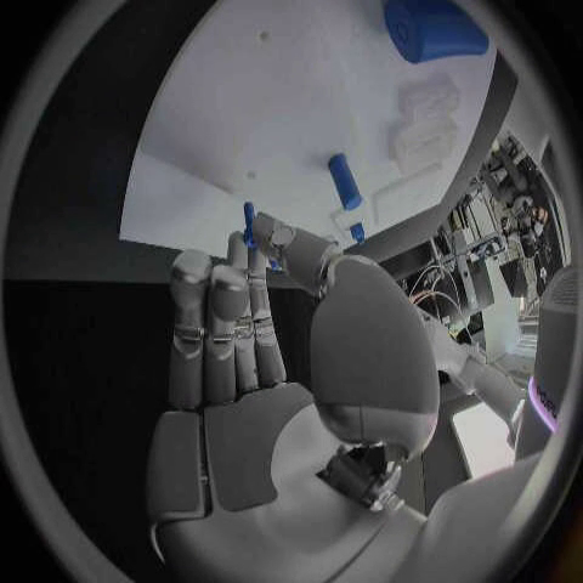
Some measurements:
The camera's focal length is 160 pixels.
> What's the straight distance from pixel (x=259, y=113) over to the short blue cylinder at (x=344, y=181) (cm)? Round it.
Approximately 8 centimeters.
> What's the straight distance from pixel (x=418, y=186) over to pixel (x=381, y=233) (cm)? Round it.
Approximately 18 centimeters.
> What's the straight distance from pixel (x=364, y=226) over to pixel (x=346, y=191) (cm)? Round it.
Approximately 20 centimeters.
> What's the straight distance from pixel (x=239, y=185) over to pixel (x=165, y=270) (cm)? Round it.
Approximately 20 centimeters.
> From the camera's point of view, is pixel (x=239, y=185) more than 20 centimeters away? Answer yes or no.
no
> From where the camera is, is pixel (x=418, y=186) the more distant one compared to the short blue cylinder at (x=344, y=181)? Answer yes or no.
yes
> What depth does the camera see pixel (x=165, y=270) at (cm)? Round it.
23 centimeters, roughly.
> For this image, determine the depth of pixel (x=346, y=191). Use cm. Round it.
It's 11 centimeters away.
